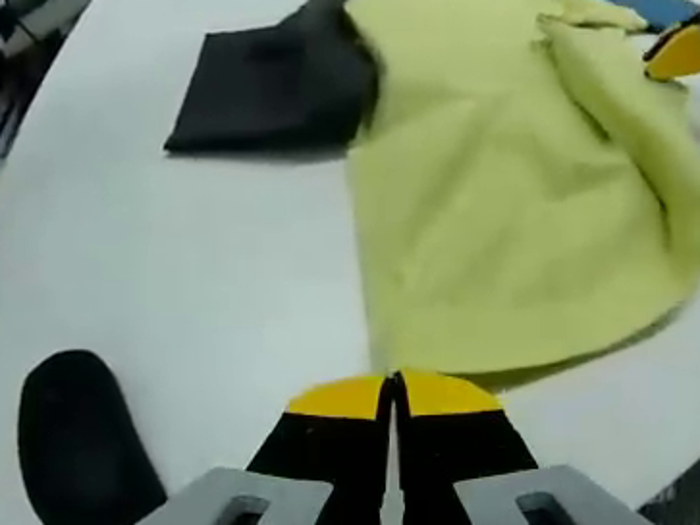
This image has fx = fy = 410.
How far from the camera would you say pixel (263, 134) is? 21.2 cm
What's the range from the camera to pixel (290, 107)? 21.9 cm
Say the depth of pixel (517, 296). 16.4 cm
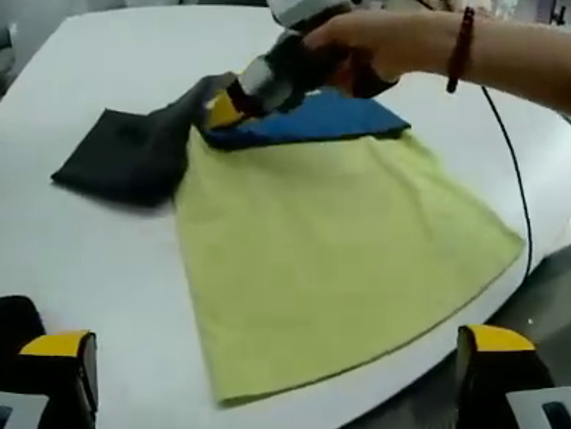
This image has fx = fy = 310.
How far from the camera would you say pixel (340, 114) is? 42.2 cm
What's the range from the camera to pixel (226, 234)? 24.4 cm
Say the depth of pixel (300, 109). 41.0 cm
